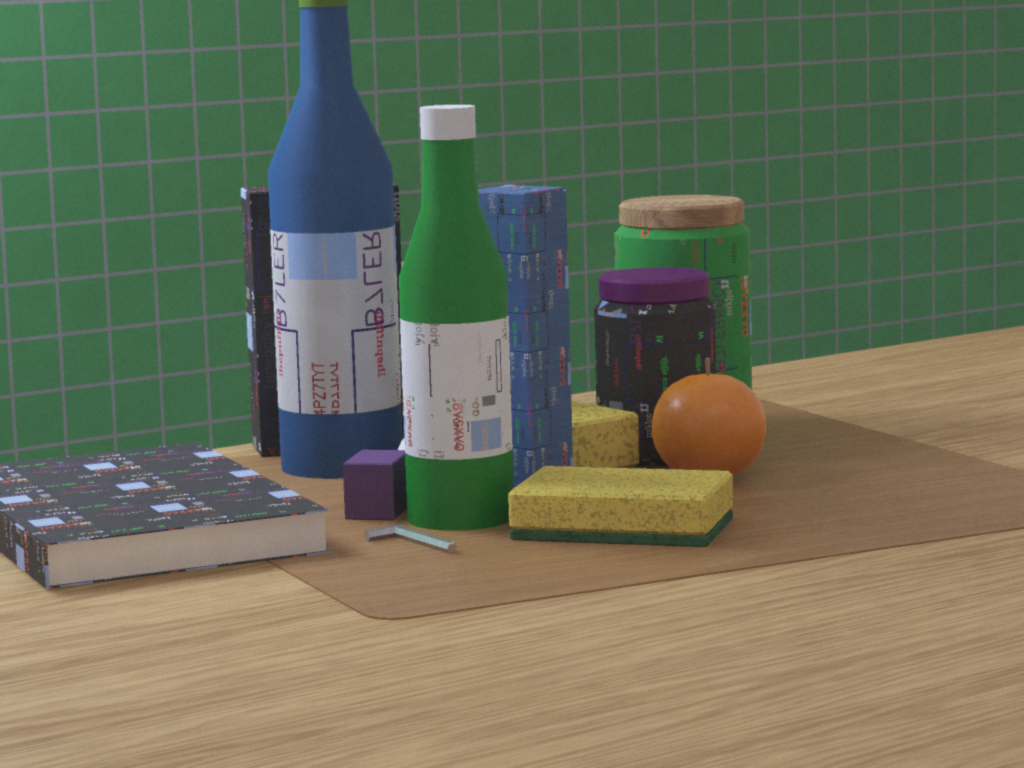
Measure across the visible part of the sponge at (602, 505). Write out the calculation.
Physical size ≈ 12.2 cm
Edge pixels: (509, 503), (731, 509)
Size in the image = √((731 − 509)² + (509 − 503)²) = 222 px
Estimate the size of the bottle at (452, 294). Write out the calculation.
Physical size ≈ 23.3 cm
Edge pixels: (447, 105), (460, 530)
Size in the image = √((460 − 447)² + (530 − 105)²) = 425 px
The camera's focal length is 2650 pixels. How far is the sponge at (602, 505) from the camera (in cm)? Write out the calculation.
Depth = focal length × physical size / size in the image = 2650 × 12.2 / 222 = 145.6 cm
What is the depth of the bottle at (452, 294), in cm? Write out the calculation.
Depth = focal length × physical size / size in the image = 2650 × 23.3 / 425 = 145.3 cm
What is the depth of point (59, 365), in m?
2.050
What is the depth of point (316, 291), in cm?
159.3
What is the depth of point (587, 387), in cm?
235.5
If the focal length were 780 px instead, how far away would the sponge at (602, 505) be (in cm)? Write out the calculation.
Depth = focal length × physical size / size in the image = 780 × 12.2 / 222 = 42.9 cm
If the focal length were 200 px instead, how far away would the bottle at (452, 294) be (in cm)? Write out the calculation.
Depth = focal length × physical size / size in the image = 200 × 23.3 / 425 = 11.0 cm
